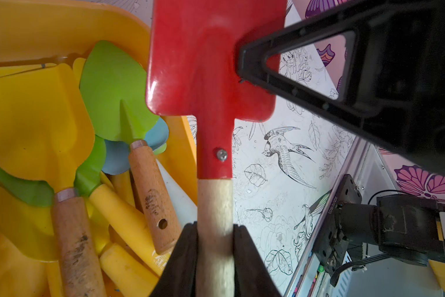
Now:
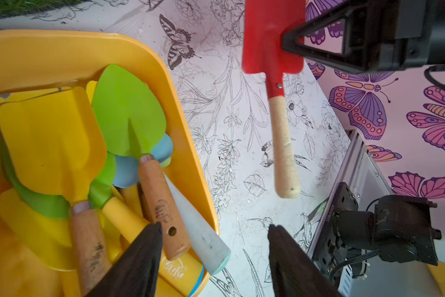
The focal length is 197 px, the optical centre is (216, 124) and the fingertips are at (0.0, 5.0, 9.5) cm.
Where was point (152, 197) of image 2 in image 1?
[143, 186]
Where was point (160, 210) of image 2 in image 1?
[151, 201]
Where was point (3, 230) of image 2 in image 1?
out of view
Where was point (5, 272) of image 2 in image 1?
out of view
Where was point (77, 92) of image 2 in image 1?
[62, 69]
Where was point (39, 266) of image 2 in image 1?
[20, 256]
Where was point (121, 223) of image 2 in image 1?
[110, 212]
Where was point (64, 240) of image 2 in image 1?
[47, 229]
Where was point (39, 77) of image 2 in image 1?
[20, 51]
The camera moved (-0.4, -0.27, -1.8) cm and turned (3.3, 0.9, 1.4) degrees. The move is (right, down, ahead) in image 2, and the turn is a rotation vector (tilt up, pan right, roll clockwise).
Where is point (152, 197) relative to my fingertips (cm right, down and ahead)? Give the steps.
Match in image 1: (143, 186)
Lens distortion: small
With the camera's turn undone = (143, 186) rotated by (-3.3, -0.9, -1.4) degrees = (140, 201)
Parallax in x = 140 - 152 = -12 px
Pixels from centre = 140 - 216 = -76 px
Depth = (focal length * move right - pixels from centre * move ahead) / parallax = (197 * (-0.4) - (-76) * (-1.8)) / (-12) = (-78.8 - 136.8) / (-12) = -215.6 / (-12) = 18.0 cm
Right of the camera: about -5.8 cm
Down from the camera: about 6.2 cm
From the fingertips = (right, down, depth) - fingertips = (-5.8, 6.2, 18.0) - (0.0, 5.0, 9.5) = (-5.8, 1.2, 8.5) cm
Between the fingers? no
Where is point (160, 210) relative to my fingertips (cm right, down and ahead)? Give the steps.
Match in image 1: (151, 201)
Lens distortion: small
With the camera's turn undone = (151, 201) rotated by (-3.3, -0.9, -1.4) degrees = (148, 217)
Parallax in x = 148 - 160 = -12 px
Pixels from centre = 148 - 216 = -68 px
Depth = (focal length * move right - pixels from centre * move ahead) / parallax = (197 * (-0.4) - (-68) * (-1.8)) / (-12) = (-78.8 - 122.4) / (-12) = -201.2 / (-12) = 16.8 cm
Right of the camera: about -4.7 cm
Down from the camera: about 6.9 cm
From the fingertips = (right, down, depth) - fingertips = (-4.7, 6.9, 16.8) - (0.0, 5.0, 9.5) = (-4.7, 1.9, 7.3) cm
Between the fingers? no
